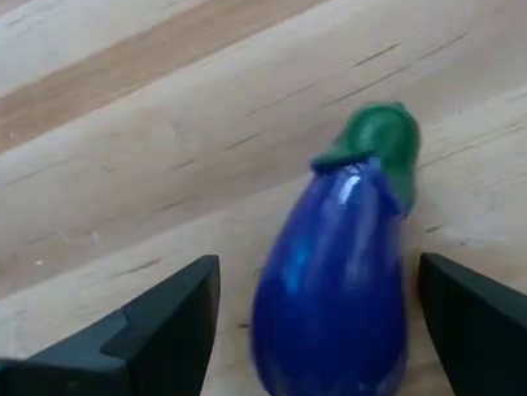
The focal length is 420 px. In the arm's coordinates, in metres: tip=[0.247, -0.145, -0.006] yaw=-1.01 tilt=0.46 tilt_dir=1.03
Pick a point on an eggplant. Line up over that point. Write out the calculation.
Eggplant: pixel (335, 295)
Going straight down, the gripper lands at: (324, 272)
Error right in the image ≈ 0.006 m
Error up in the image ≈ -0.002 m
Image right, in the arm's axes = (cos(yaw), sin(yaw)) = (cos(-1.01), sin(-1.01)) = (0.532, -0.847)
Image up, in the arm's axes = (-sin(yaw), cos(yaw)) = (0.847, 0.532)
Move = error right · image right + error up · image up = 0.006 · (0.532, -0.847) + (-0.002) · (0.847, 0.532) = (0.001, -0.006) m
Goal = tip + move = (0.247, -0.145) + (0.001, -0.006) = (0.248, -0.151) m
Distance to move = √(0.001² + (-0.006)²) = 0.006 m
Already lined up (within 0.02 m)? 0.006 < 0.02, so yes
